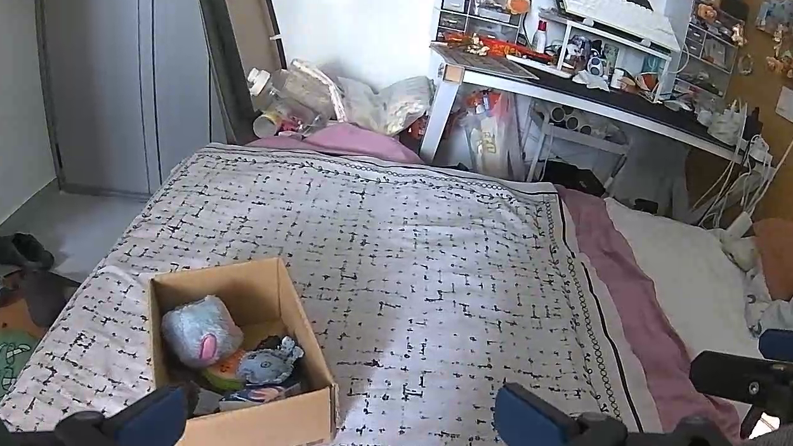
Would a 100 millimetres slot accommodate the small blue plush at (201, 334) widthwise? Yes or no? Yes
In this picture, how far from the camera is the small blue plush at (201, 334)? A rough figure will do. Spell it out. Four hundred fifty-five millimetres
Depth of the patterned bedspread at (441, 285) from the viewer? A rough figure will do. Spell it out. Six hundred fifty-seven millimetres
